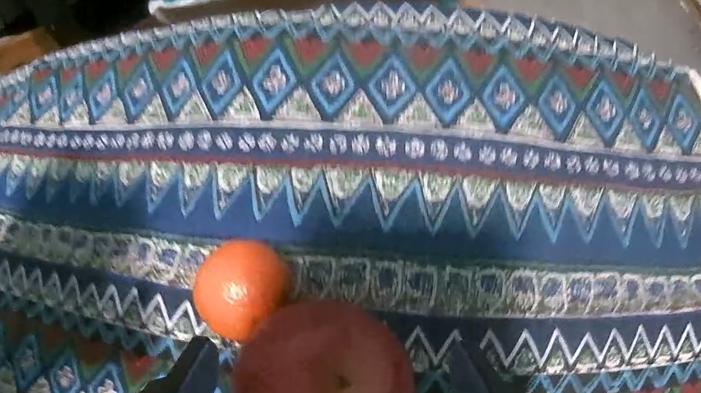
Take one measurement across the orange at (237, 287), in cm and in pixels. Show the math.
True size ≈ 4.5 cm
Endpoints: (204, 321), (274, 251)
Size in pixels = √((274 − 204)² + (321 − 251)²) = 99 px
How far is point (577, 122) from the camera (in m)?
0.198
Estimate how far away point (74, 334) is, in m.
0.198
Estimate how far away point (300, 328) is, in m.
0.137
